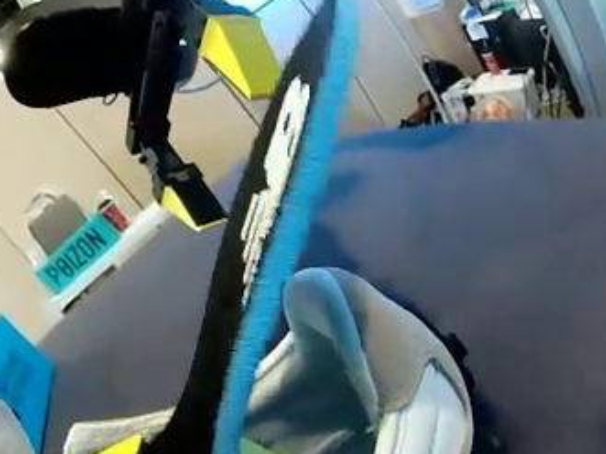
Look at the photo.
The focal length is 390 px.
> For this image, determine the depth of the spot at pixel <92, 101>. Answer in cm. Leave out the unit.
183
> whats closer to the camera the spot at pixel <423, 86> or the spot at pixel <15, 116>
spot at pixel <15, 116>
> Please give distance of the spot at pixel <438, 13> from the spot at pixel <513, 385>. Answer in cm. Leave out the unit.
295
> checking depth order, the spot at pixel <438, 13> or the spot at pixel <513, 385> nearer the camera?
spot at pixel <513, 385>
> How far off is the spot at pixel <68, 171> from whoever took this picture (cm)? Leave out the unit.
186
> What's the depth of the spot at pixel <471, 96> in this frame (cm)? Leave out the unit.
213
